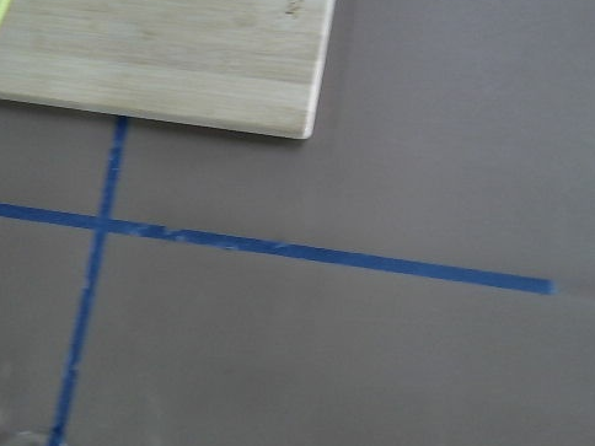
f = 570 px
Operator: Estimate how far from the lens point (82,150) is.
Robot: Looks like 42.8cm.
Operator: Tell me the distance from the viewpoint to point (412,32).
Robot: Roughly 42.2cm from the viewpoint.
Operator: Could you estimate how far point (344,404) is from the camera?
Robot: Depth: 39.6cm.
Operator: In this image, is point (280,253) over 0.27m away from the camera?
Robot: Yes.
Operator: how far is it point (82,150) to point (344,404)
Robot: Straight line: 26.8cm.
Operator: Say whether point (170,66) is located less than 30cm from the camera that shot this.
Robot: No.
